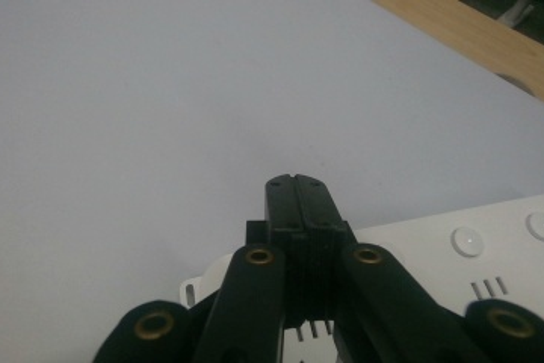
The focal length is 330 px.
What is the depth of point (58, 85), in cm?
23.9
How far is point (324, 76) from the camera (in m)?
0.252
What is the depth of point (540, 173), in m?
0.218
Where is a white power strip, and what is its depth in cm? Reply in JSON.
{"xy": [496, 250], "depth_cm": 15.9}
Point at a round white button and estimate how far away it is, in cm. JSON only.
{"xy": [467, 239], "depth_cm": 16.0}
